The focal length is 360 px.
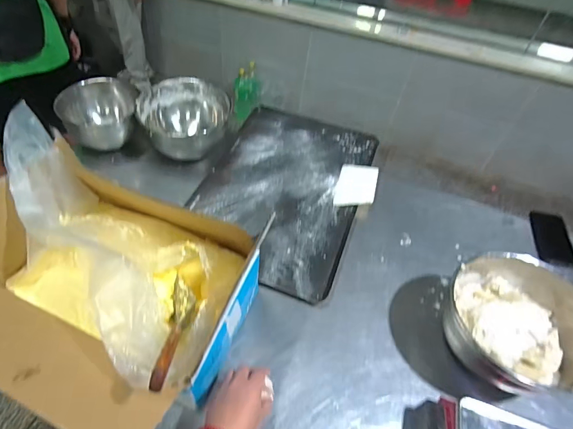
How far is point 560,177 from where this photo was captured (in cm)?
201.3

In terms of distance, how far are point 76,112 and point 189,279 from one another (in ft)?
2.086

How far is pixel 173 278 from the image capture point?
2.082 feet

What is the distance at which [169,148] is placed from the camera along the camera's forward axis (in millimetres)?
963

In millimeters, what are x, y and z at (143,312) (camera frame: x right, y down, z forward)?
(-196, 135, 475)

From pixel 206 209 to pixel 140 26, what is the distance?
6.044 ft

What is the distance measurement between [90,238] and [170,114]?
1.891 feet

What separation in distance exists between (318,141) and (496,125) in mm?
1328

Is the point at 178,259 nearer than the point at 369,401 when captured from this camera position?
Yes

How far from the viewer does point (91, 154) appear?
96.8 centimetres

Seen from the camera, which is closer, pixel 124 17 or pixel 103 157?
pixel 103 157

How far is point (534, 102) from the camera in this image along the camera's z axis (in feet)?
6.172

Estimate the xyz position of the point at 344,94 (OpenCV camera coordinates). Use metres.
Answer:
(0.335, -0.718, 2.255)

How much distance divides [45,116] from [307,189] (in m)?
0.954

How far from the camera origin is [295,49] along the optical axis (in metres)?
2.187

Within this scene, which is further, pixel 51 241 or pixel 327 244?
pixel 327 244

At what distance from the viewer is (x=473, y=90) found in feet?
6.426

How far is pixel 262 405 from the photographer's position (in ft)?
1.756

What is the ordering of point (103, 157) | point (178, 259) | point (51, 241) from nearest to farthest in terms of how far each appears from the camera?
point (51, 241)
point (178, 259)
point (103, 157)

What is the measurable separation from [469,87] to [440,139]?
0.297 meters

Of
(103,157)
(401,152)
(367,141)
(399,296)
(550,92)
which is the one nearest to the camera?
(399,296)

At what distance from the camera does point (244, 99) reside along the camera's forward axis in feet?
7.418

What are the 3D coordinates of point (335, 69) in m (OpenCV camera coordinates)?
(0.276, -0.843, 2.194)
